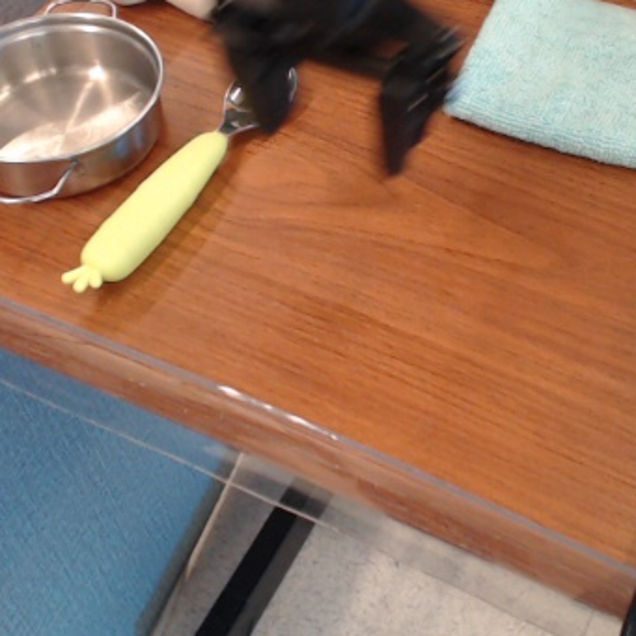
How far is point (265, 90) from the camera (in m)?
0.436
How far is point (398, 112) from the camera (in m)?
0.402
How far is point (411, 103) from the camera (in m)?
0.396
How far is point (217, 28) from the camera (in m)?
0.413
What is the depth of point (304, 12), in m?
0.389
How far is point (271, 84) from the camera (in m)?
0.439
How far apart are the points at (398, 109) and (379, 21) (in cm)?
3.2
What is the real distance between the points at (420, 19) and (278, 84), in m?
0.080
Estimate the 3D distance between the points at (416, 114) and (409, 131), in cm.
0.9
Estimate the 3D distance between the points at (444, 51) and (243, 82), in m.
0.086
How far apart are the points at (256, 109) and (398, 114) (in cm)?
6.4
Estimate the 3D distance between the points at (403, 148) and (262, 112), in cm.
6.1
